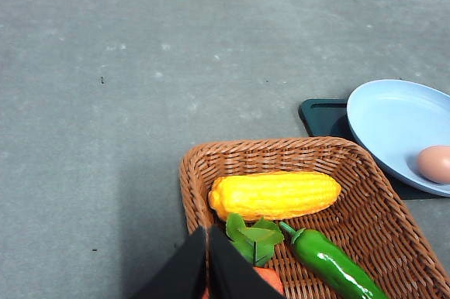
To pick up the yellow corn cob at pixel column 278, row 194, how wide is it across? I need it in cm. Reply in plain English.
A gripper closing on the yellow corn cob at pixel column 278, row 194 needs an opening of about 4 cm.
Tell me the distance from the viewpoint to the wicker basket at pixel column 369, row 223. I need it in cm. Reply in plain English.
From the viewpoint of this photo, the wicker basket at pixel column 369, row 223 is 34 cm away.
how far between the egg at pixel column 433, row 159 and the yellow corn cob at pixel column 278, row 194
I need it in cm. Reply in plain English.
Straight-line distance, the egg at pixel column 433, row 159 to the yellow corn cob at pixel column 278, row 194: 23 cm.
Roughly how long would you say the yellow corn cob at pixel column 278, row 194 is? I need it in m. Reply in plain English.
Along its longest axis, the yellow corn cob at pixel column 278, row 194 measures 0.13 m.
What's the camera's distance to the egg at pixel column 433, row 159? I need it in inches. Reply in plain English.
Seen from the camera, the egg at pixel column 433, row 159 lies at a depth of 17 in.
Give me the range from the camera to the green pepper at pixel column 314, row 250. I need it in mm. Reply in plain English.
The z-distance from the camera to the green pepper at pixel column 314, row 250 is 305 mm.
